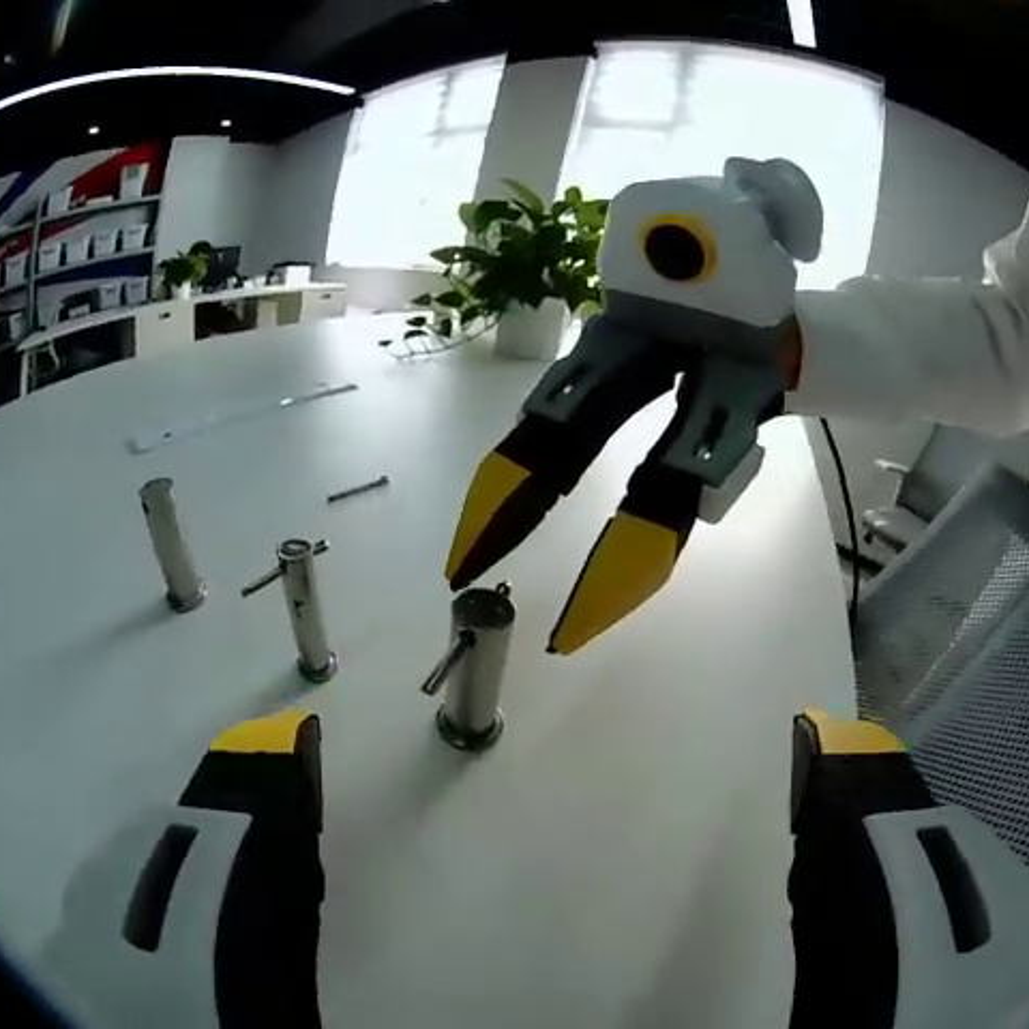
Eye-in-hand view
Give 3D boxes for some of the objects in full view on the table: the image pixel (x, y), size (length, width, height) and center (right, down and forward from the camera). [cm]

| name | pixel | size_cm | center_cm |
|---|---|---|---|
| metal cylindrical post | [294, 558] | [1.4, 1.1, 6.4] | [-8.1, 4.1, 16.2] |
| metal cylindrical post | [470, 717] | [2.2, 1.7, 6.6] | [-1.5, 5.9, 15.0] |

